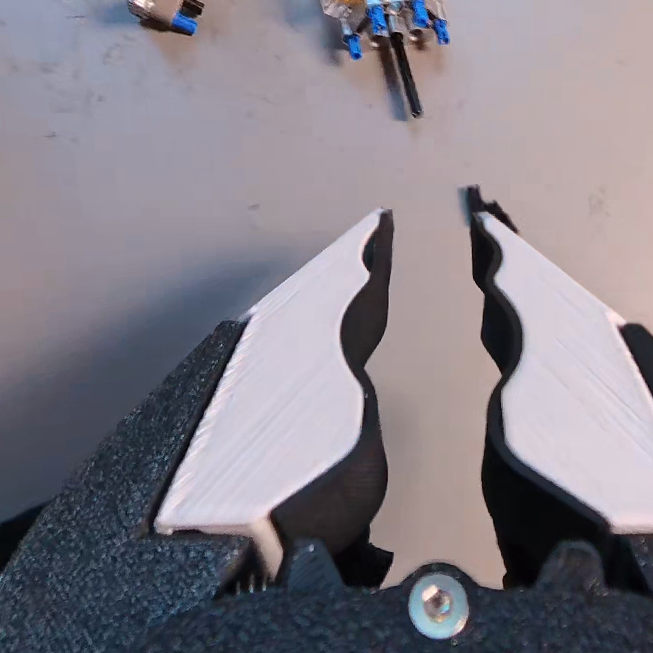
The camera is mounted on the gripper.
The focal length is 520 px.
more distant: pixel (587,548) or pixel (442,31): Pixel (442,31)
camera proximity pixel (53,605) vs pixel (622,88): Pixel (53,605)
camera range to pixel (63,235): 20.7 centimetres
